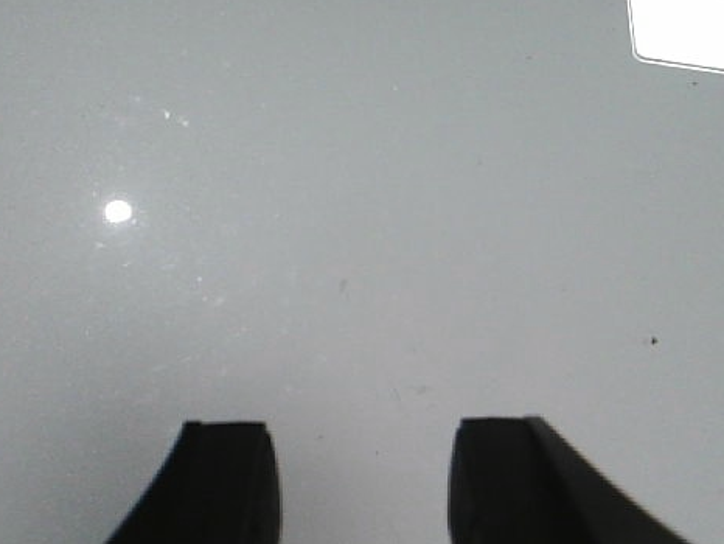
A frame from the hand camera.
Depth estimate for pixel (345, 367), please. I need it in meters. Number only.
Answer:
0.346
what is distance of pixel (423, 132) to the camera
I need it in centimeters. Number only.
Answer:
41.4
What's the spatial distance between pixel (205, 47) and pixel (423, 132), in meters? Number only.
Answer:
0.131
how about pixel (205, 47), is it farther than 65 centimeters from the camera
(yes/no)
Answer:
no
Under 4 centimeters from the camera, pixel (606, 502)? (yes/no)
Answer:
no
